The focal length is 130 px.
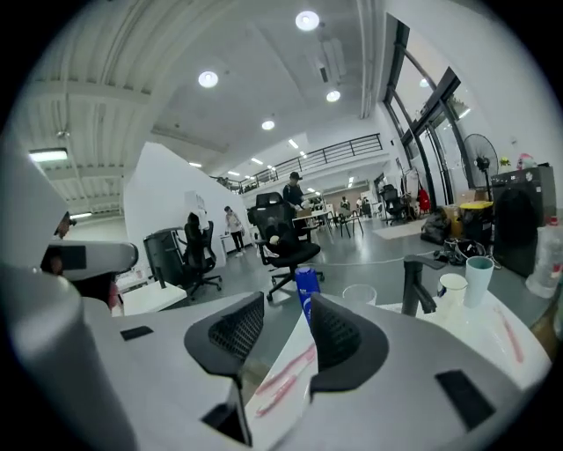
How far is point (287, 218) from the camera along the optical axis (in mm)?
1682

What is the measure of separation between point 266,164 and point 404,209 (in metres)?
7.438

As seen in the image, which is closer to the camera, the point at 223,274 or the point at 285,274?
the point at 285,274

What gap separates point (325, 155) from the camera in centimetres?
555.7

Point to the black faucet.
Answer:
[415, 287]

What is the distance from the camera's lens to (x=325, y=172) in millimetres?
5740

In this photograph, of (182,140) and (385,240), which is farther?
(182,140)

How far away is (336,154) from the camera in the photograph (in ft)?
18.135

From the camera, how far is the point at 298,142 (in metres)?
6.401

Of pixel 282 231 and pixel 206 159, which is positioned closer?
pixel 282 231

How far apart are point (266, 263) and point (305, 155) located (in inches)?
244.40

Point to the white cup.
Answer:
(452, 287)

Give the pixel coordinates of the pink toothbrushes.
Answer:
[288,383]

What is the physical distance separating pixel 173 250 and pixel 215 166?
8457 millimetres

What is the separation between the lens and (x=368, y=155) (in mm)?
4703

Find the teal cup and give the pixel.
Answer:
(478,278)

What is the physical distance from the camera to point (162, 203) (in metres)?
2.272

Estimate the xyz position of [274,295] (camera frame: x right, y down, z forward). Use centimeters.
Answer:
(-13.3, 74.5, 139.3)

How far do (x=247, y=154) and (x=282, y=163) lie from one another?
2279 mm

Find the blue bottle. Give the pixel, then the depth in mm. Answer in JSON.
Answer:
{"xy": [306, 291], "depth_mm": 312}

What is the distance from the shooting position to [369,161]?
15.780ft

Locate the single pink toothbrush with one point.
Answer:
(510, 333)

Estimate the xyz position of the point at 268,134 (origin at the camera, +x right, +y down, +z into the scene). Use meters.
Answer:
(-0.900, -4.924, 6.089)
